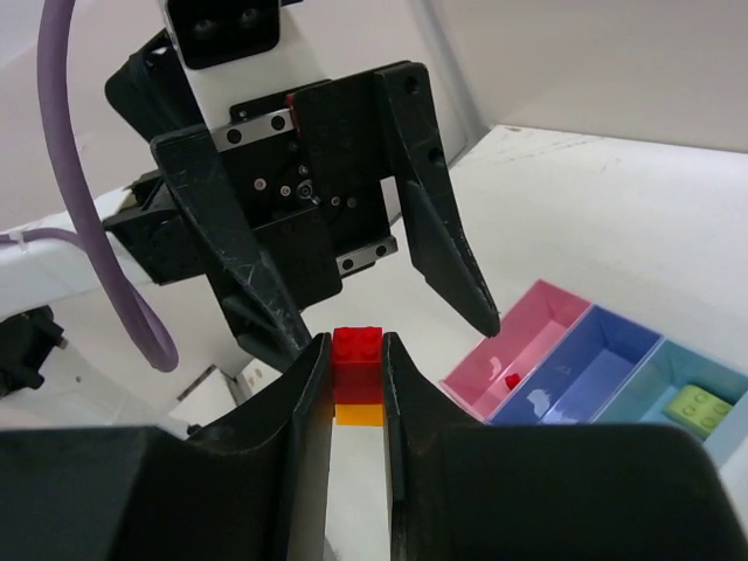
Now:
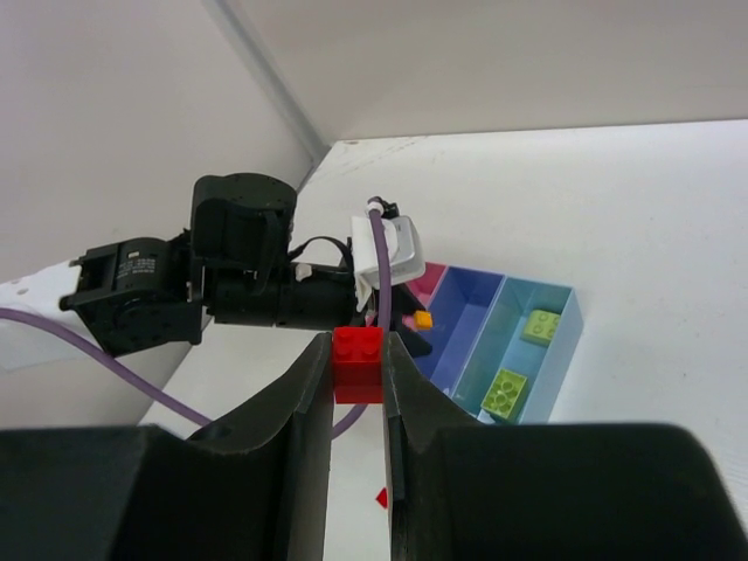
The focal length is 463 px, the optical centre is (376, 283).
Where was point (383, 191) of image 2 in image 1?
[538, 191]
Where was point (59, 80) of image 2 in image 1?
hidden
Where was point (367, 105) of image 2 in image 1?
[541, 91]
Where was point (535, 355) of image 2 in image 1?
hidden
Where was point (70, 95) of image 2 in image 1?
hidden
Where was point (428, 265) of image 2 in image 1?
[569, 296]
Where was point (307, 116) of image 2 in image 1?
[472, 92]
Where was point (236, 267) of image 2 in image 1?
moved
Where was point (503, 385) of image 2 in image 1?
hidden
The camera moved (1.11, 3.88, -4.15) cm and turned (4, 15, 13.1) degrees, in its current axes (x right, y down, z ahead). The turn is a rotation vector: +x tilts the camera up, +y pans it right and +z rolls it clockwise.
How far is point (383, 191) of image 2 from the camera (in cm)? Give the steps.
In image 1: (538, 191)
Lens distortion: small
Corrected for the turn = (538, 191) rotated by (-4, -15, -13.1) degrees = (391, 209)
Disparity in y = 209 - 191 = 18 px
Pixels from centre = 209 - 283 = -74 px
Depth = (focal length × move down - pixels from centre × move ahead) / disparity = (463 × 3.88 - (-74) × (-4.15)) / 18 = (1796.44 - 307.1) / 18 = 1489.34 / 18 = 82.7 cm
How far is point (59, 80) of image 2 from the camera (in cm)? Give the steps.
In image 1: hidden, so can't triangulate
Estimated depth ≈ 68.9 cm
